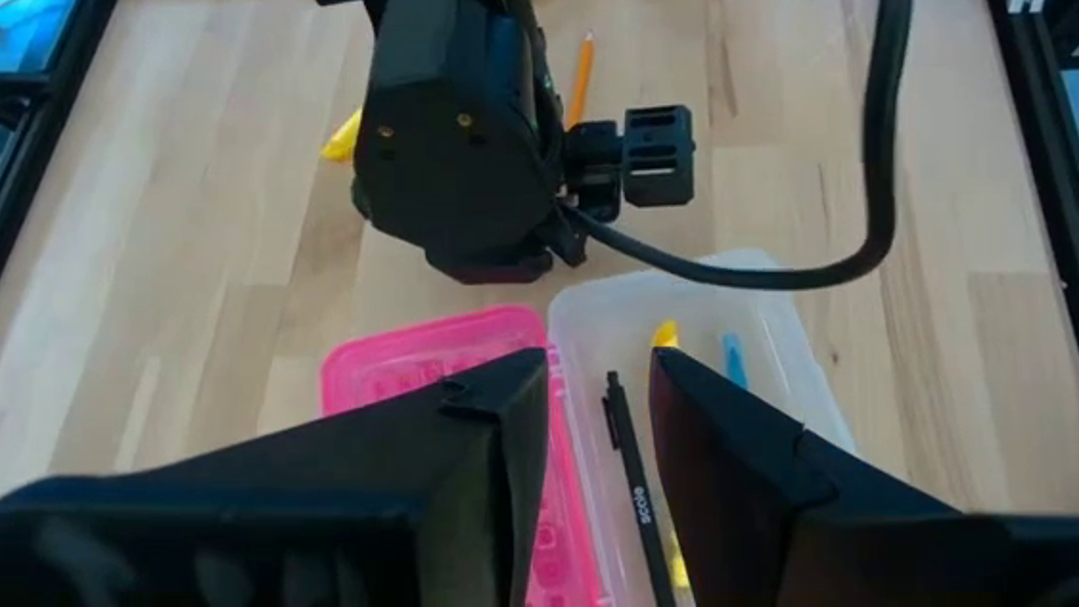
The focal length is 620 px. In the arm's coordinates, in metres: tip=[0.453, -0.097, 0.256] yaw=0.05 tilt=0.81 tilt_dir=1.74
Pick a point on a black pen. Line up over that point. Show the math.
Black pen: pixel (631, 475)
Spot straight below the gripper: (598, 505)
Offset right in the picture ≈ 0.018 m
Offset up in the picture ≈ 0.015 m
Picture right, in the arm's axes = (cos(yaw), sin(yaw)) = (cos(0.05), sin(0.05)) = (0.999, 0.050)
Picture up, in the arm's axes = (-sin(yaw), cos(yaw)) = (-0.050, 0.999)
Move = offset right · picture right + offset up · picture up = 0.018 · (0.999, 0.050) + 0.015 · (-0.050, 0.999) = (0.017, 0.016) m
Goal = tip + move = (0.453, -0.097) + (0.017, 0.016) = (0.470, -0.081) m
Distance to move = √(0.017² + 0.016²) = 0.023 m
Lined up already (within 0.02 m)? 0.023 ≥ 0.02, so no
